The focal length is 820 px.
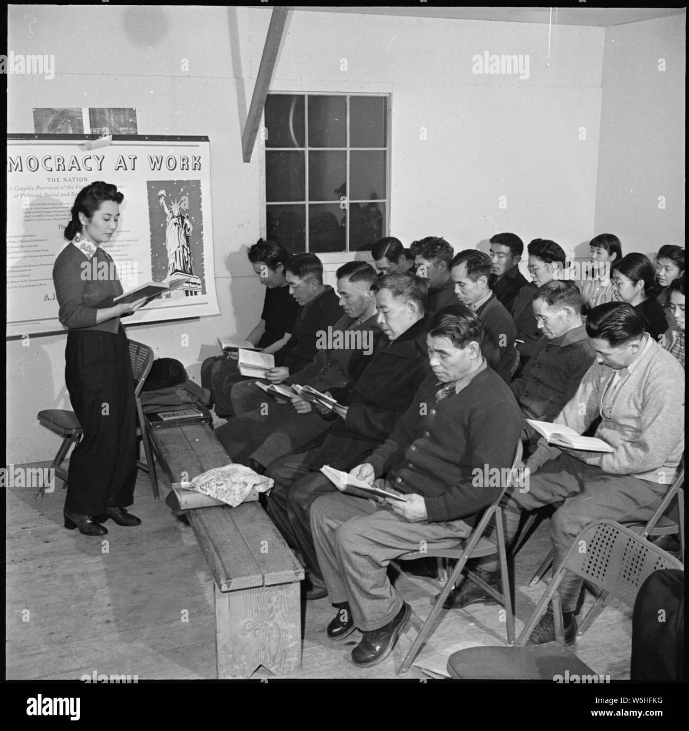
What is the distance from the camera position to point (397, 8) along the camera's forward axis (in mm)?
6281

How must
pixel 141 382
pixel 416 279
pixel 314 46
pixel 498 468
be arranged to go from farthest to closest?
pixel 314 46, pixel 141 382, pixel 416 279, pixel 498 468

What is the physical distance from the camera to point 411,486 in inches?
142

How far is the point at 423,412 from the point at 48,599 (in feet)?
6.92

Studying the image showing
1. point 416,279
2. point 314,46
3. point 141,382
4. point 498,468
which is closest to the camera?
point 498,468

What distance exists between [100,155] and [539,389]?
3.54 meters

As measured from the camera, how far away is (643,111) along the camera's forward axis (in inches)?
282

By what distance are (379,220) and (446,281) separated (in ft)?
5.58

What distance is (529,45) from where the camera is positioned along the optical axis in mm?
7152

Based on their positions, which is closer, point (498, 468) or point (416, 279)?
point (498, 468)

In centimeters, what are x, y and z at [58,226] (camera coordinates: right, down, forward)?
(-200, -97, 573)

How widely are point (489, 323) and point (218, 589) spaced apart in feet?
7.84

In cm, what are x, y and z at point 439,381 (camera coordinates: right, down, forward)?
(43, 7, 374)

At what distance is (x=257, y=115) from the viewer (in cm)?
607

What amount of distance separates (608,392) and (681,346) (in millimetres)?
1017

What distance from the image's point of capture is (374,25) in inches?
260

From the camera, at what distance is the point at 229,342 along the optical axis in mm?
6172

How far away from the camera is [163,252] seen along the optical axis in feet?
20.7

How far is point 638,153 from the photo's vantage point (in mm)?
7277

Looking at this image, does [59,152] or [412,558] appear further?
[59,152]

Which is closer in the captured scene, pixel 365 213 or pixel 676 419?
pixel 676 419

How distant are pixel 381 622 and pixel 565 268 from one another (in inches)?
155

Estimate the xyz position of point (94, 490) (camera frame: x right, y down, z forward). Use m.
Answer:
(-1.46, 0.73, 4.80)
